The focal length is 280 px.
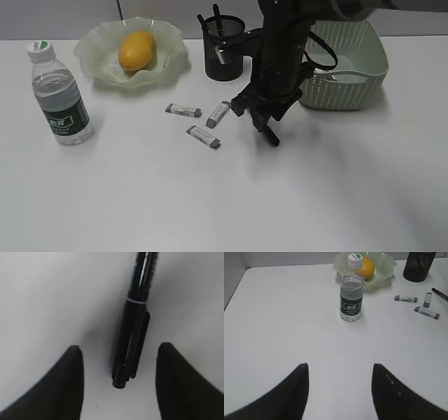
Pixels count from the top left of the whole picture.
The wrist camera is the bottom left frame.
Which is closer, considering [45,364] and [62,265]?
[62,265]

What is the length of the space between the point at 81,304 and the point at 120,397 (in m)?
0.056

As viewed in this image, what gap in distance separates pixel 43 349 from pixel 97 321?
31 millimetres

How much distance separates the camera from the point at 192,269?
0.416 feet

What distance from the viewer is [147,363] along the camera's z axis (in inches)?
5.80

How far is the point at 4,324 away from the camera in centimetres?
14.0

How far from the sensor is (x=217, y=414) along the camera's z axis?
0.072 m

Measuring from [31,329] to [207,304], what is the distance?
87mm

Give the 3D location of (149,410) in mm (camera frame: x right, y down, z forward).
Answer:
(21, 41, 159)

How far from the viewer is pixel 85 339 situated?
0.142 m

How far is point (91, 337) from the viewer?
0.465 feet

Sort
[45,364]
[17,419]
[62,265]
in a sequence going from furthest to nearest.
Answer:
[45,364], [62,265], [17,419]

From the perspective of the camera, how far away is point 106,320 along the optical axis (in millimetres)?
138

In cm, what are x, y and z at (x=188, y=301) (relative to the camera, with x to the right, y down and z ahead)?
(3.7, -1.6, 13.3)

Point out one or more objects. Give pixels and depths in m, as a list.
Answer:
- black pen [145,276]: 0.122 m

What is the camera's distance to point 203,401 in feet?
0.257

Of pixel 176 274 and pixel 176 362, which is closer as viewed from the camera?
pixel 176 362

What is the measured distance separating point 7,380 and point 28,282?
5.4cm
